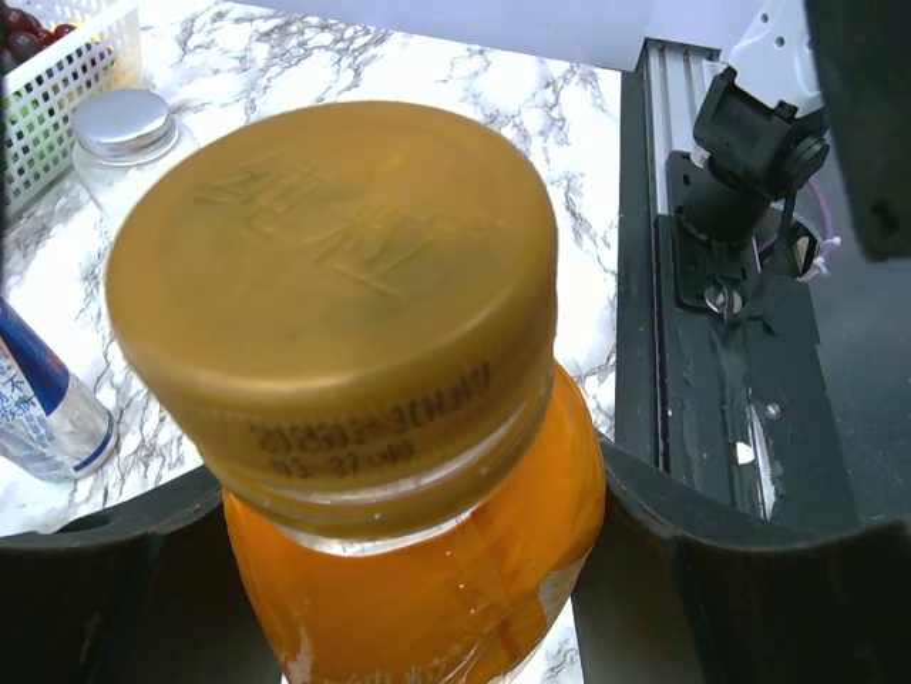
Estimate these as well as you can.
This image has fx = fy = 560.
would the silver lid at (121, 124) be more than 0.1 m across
No.
